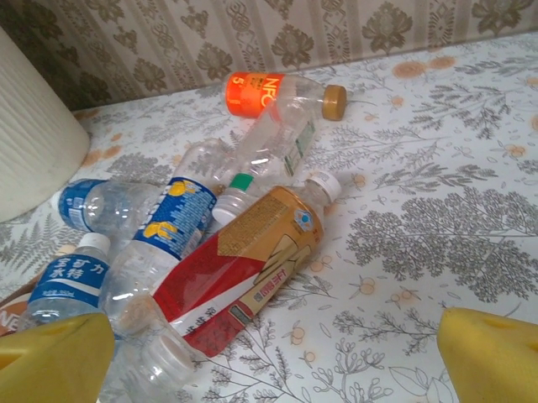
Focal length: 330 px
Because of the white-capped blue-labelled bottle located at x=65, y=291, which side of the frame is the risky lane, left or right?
left

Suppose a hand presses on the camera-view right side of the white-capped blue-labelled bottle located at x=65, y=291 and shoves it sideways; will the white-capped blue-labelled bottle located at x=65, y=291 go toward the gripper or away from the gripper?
away from the gripper

